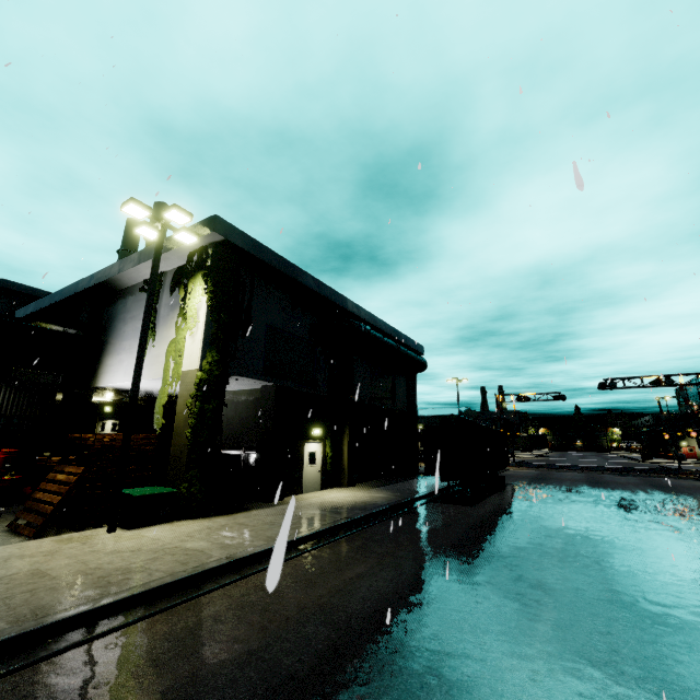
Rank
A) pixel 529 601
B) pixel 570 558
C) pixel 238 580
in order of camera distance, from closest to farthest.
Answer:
pixel 529 601
pixel 238 580
pixel 570 558

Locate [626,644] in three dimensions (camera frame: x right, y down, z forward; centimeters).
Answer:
(408, 435, 517)

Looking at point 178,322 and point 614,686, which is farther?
point 178,322

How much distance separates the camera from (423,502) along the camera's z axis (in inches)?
642

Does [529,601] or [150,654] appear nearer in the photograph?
[150,654]

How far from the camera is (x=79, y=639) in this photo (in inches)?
195

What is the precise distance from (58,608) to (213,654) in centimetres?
274

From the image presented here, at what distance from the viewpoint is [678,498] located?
19297 mm

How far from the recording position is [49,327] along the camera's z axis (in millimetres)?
16516

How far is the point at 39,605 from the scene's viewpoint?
552 cm

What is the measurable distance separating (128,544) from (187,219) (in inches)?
382

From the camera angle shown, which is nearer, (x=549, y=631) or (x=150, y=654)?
(x=150, y=654)

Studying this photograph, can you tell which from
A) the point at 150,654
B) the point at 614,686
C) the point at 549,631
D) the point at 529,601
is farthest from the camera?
the point at 529,601

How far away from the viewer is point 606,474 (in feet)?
109

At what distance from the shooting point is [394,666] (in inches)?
181

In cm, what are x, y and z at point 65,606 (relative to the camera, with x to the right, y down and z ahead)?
(-447, 403, 550)

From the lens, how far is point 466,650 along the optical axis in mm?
4969

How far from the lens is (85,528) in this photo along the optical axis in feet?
34.9

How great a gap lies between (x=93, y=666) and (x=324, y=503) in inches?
416

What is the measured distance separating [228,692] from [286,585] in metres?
3.08

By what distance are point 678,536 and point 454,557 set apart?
830cm

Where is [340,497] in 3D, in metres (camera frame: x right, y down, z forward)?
(-0.43, 6.84, 16.27)

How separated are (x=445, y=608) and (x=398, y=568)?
6.75ft
